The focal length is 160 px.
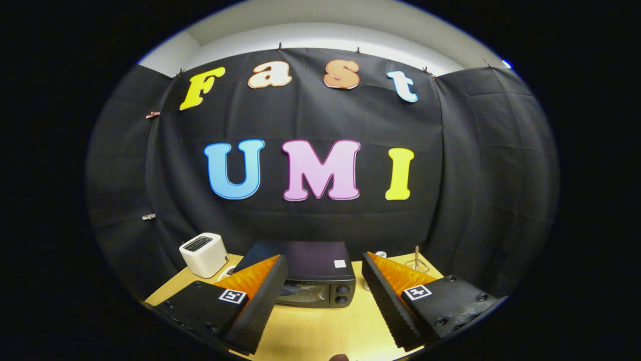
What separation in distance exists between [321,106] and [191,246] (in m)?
0.94

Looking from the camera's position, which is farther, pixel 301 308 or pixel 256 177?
pixel 256 177

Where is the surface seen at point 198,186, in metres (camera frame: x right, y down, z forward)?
(-0.714, -0.002, 0.729)

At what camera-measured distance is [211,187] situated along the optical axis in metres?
0.74

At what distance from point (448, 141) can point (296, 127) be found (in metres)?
0.95

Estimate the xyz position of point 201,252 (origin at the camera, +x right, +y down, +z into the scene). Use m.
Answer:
(-0.453, 0.275, 0.426)

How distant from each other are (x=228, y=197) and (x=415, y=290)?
2.924 feet

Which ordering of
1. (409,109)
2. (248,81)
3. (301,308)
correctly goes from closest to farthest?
(301,308) < (248,81) < (409,109)

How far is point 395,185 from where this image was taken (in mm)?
843

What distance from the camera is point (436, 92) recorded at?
0.79 metres

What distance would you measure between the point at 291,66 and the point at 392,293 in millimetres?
1079

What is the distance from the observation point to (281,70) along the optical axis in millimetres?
692

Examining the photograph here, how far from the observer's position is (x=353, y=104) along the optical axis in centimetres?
76.3

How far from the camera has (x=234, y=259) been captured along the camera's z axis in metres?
0.64

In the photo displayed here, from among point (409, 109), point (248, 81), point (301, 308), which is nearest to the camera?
point (301, 308)

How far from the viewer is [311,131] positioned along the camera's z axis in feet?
2.50

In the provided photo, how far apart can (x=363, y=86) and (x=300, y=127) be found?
0.47 meters

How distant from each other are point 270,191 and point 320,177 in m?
0.26

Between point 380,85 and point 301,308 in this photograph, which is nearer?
point 301,308

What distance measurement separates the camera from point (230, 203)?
2.507 ft

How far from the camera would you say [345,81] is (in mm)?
744

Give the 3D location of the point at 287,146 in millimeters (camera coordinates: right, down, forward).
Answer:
(-179, -227, 759)
